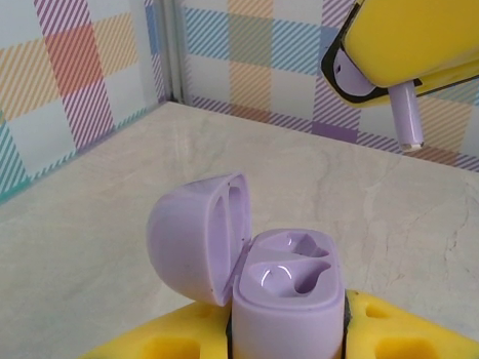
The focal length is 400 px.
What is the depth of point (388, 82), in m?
0.09
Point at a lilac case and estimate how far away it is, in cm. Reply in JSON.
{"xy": [281, 275], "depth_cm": 7.7}
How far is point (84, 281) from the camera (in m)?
0.41
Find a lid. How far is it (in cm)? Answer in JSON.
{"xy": [199, 226], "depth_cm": 6.5}
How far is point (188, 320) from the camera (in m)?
0.07
